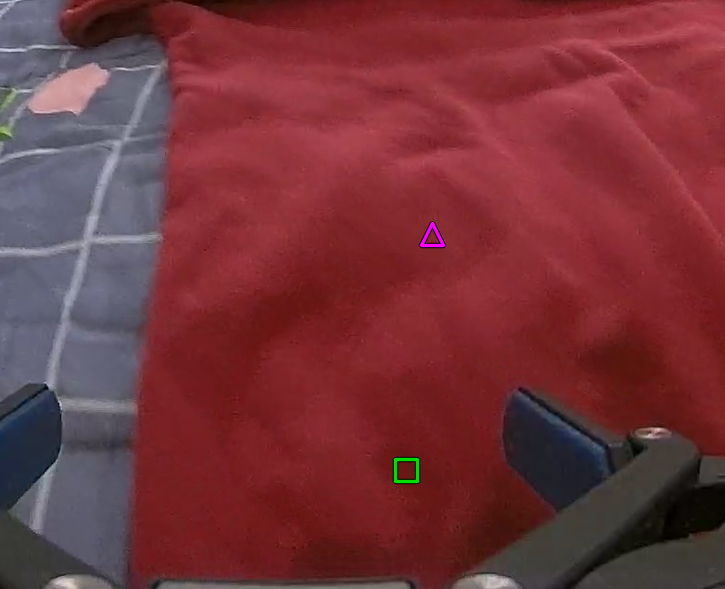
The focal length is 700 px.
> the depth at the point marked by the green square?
173 mm
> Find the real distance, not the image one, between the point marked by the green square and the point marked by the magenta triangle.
82 mm
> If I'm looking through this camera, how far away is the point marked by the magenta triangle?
223 mm
